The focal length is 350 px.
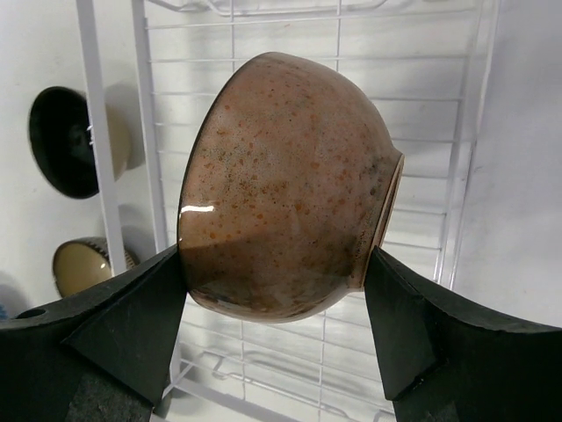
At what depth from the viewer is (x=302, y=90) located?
125mm

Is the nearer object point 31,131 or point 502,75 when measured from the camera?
point 502,75

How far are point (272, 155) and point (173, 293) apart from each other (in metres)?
0.061

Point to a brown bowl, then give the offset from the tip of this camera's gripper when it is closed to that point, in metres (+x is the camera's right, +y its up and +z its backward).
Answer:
(281, 185), offset (0.003, 0.027, 0.034)

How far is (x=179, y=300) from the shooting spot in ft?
0.433

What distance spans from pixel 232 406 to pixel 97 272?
24.0 cm

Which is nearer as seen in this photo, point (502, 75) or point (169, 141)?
point (502, 75)

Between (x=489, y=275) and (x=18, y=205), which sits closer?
(x=489, y=275)

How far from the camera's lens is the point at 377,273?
0.124m

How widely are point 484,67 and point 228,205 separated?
23.5cm

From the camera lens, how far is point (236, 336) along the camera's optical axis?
0.409 m

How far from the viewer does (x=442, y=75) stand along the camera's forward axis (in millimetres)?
261

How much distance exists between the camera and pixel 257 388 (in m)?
0.419

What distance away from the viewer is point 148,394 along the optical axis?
0.342 ft

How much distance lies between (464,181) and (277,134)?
21.3cm

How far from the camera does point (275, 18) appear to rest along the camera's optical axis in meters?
0.296

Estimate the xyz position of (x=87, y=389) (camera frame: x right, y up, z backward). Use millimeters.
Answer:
(-43, -39, -73)

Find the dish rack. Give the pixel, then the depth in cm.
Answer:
(93, 132), 26.3 cm

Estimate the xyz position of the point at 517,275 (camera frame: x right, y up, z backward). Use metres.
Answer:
(0.186, -0.054, -0.278)
